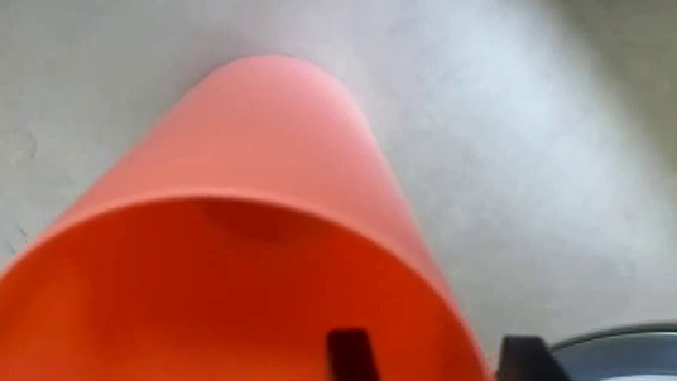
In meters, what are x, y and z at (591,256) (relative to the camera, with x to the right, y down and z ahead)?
(0.080, 0.022, 0.300)

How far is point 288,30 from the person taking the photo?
27.4cm

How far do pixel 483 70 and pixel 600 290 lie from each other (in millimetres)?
84

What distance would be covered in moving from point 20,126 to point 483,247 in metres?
0.150

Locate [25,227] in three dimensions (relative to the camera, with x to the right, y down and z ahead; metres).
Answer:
(-0.102, 0.012, 0.297)

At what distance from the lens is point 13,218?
296 millimetres

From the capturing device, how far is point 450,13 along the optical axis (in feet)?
0.892

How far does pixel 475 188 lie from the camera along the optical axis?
29.2 cm

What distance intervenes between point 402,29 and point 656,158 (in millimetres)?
86

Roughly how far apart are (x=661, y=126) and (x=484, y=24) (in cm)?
6.1

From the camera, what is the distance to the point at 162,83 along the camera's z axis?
0.918 ft

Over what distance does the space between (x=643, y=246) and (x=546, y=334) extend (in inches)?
1.67

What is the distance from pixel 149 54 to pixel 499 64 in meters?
0.102

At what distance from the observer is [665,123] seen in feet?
0.926

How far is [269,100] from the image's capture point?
21.1cm

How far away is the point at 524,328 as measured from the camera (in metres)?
0.311

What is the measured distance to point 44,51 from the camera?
10.87 inches

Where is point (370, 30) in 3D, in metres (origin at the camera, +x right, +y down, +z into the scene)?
(0.009, -0.045, 0.274)
